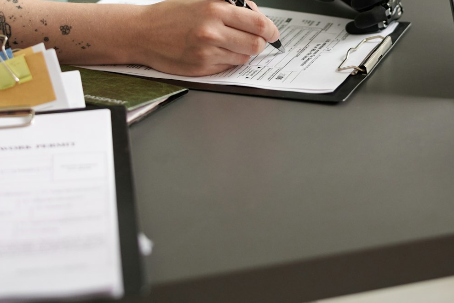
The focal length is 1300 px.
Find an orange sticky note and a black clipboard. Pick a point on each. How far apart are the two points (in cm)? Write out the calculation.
Orange sticky note: pixel (8, 95), depth: about 106.0 cm
Black clipboard: pixel (309, 96), depth: about 110.1 cm
Offset across the image: about 24.4 cm
Depth offset = 110.1 - 106.0 = 4.1 cm
Total distance = sqrt(offset across the image^2 + depth offset^2) = sqrt(24.4^2 + 4.1^2) = 24.7 cm
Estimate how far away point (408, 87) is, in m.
1.124
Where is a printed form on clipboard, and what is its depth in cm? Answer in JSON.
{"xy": [299, 58], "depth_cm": 118.3}
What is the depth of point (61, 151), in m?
0.985
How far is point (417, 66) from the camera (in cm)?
116.8
